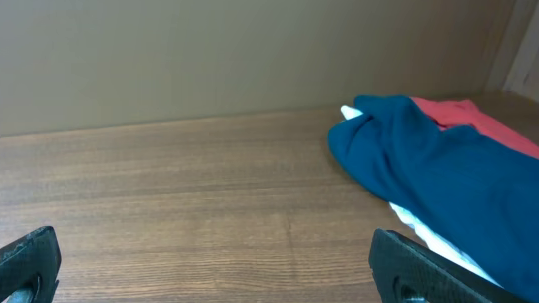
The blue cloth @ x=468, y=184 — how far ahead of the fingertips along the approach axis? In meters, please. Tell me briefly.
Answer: Estimated 0.194 metres.
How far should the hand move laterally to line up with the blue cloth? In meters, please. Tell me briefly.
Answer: About 0.242 metres to the right.
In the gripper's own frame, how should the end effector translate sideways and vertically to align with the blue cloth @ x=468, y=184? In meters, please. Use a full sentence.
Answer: It's 0.242 metres to the right and 0.114 metres down in the gripper's frame.
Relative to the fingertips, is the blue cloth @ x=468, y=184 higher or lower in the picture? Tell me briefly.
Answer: In the picture, the blue cloth @ x=468, y=184 appears higher than the fingertips.
